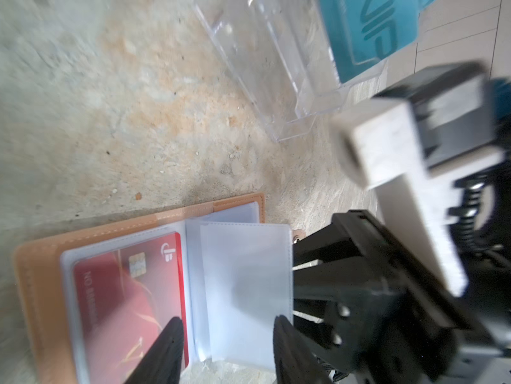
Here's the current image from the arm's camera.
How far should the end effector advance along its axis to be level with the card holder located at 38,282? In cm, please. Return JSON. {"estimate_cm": 0.6}
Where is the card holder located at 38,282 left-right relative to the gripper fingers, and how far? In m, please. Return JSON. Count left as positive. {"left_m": 0.079}
